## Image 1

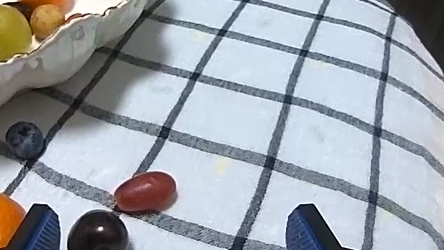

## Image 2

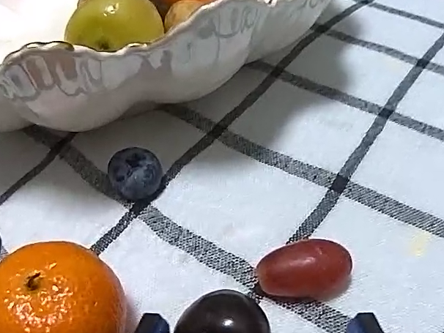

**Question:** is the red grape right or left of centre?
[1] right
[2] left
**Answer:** 1

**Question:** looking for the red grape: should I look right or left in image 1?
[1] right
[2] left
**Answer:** 2

